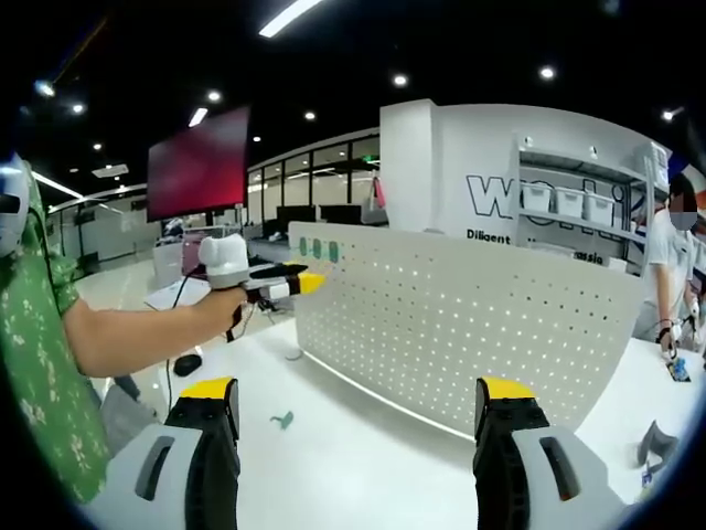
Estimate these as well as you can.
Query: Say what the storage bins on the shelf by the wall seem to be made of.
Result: White plastic
Query: If I'm looking through this camera, how far away is the point at (490, 193)? A rough figure will do.
Result: 2210 millimetres
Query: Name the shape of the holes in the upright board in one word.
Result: Round
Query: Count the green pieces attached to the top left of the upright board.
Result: Three
Query: How far back is the red screen located at (199, 163) relative to the spot located at (353, 464), as seen by the camera? A rough figure will do.
Result: 309 millimetres
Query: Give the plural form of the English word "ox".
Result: Oxen
